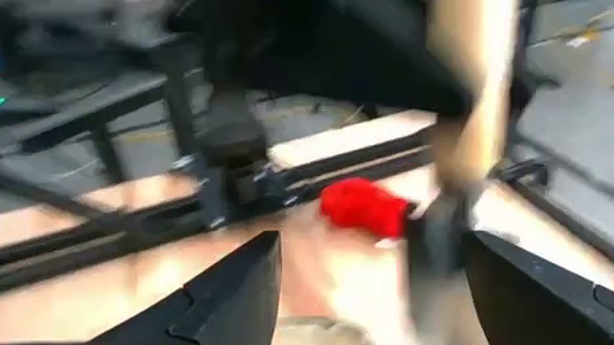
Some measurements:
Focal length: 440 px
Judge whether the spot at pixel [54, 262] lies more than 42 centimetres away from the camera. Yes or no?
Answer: Yes.
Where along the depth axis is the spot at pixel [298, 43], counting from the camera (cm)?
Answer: I'd say 11.0 centimetres.
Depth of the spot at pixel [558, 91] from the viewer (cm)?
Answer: Estimated at 287.8 centimetres.
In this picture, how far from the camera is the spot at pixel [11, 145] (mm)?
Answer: I'd estimate 797 millimetres.
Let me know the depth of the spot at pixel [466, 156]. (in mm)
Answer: Maybe 99 millimetres.
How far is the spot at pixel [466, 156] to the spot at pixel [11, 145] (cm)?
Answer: approx 89.1 centimetres
